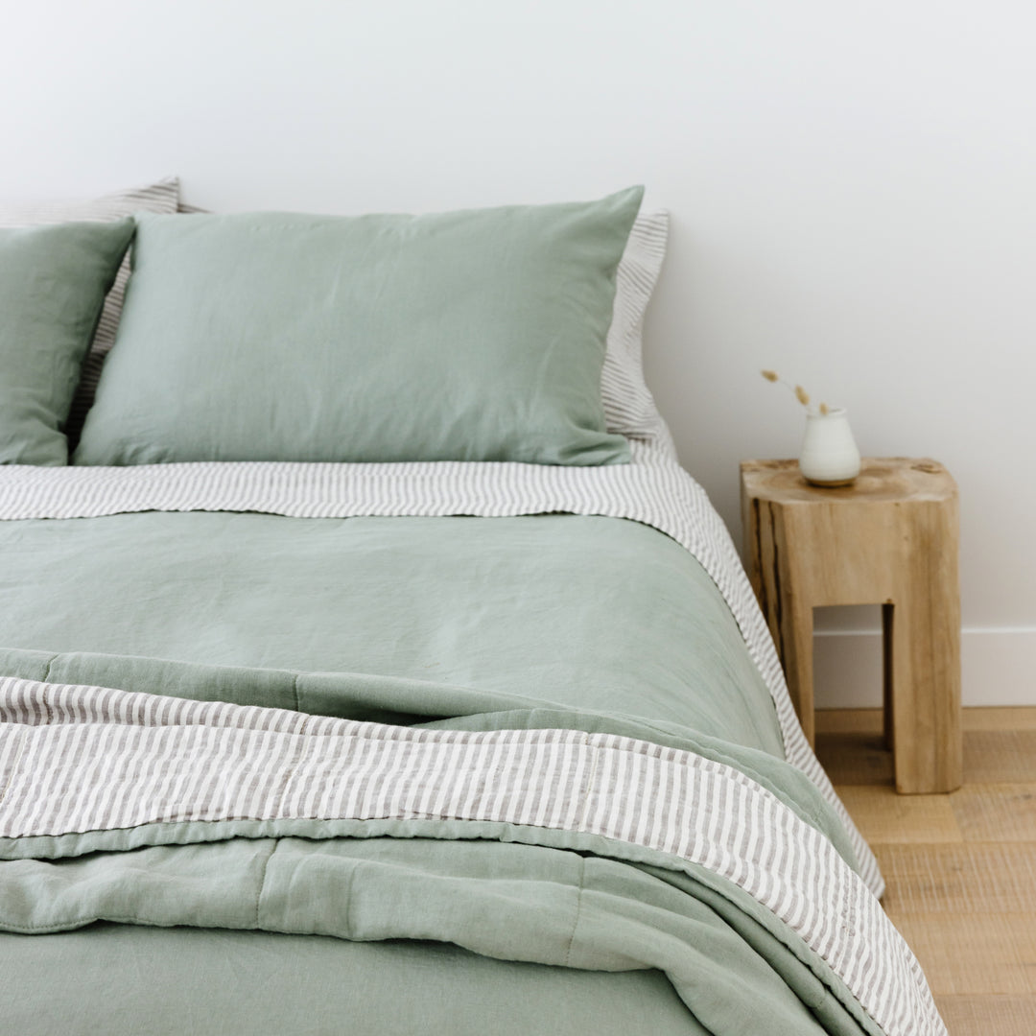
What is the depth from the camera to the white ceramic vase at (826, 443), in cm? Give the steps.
Opposite edges: (831, 410), (831, 486)
Real span parallel to the image plane ≈ 12.6 cm
Span in pixels = 486 − 410 = 76 px
Focal length ≈ 1150 px
Depth = focal length × real span ÷ span in pixels = 1150 × 12.6 ÷ 76 = 190.7 cm
